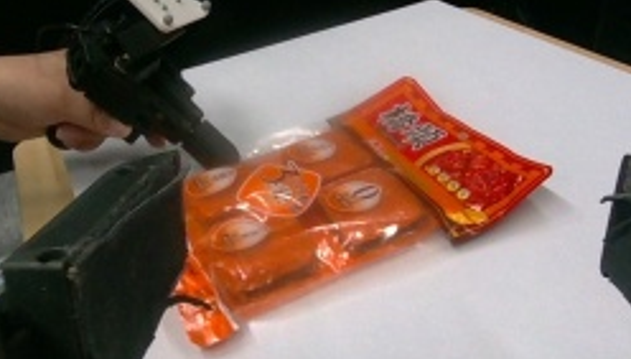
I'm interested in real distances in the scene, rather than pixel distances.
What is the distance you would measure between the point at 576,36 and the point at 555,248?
140.4 cm

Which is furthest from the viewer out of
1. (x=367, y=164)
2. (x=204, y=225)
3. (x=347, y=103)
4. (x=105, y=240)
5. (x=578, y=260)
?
(x=347, y=103)

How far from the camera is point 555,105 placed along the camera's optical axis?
0.480 m

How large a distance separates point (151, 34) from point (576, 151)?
32.6 cm

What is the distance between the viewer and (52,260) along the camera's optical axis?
0.067 m

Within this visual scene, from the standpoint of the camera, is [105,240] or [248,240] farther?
[248,240]

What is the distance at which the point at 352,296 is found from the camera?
329 millimetres

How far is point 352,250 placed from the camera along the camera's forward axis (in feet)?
1.148

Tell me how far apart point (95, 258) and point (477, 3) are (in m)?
1.750

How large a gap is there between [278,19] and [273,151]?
96.9 centimetres

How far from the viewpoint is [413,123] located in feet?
1.518

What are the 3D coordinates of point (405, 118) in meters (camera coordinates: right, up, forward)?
(0.078, 0.053, 0.473)

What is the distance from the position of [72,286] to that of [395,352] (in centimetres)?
25.3

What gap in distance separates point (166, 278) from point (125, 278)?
14 mm

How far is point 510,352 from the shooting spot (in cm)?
28.5

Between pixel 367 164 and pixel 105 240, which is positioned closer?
pixel 105 240

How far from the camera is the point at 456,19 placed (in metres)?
0.667

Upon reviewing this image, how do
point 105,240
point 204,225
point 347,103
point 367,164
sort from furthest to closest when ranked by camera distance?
point 347,103 > point 367,164 > point 204,225 > point 105,240

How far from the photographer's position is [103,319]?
71mm

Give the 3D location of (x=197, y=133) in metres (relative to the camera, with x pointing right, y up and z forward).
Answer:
(-0.086, 0.034, 0.411)

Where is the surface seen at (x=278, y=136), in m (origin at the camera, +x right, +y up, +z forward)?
(-0.031, 0.038, 0.484)

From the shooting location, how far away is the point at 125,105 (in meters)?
0.388
